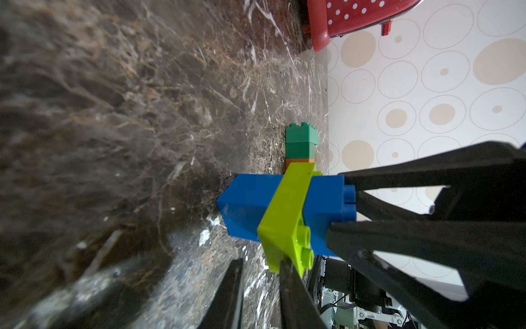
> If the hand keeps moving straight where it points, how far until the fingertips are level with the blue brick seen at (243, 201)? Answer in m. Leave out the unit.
0.030
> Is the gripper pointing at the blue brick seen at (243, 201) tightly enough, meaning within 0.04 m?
Yes.
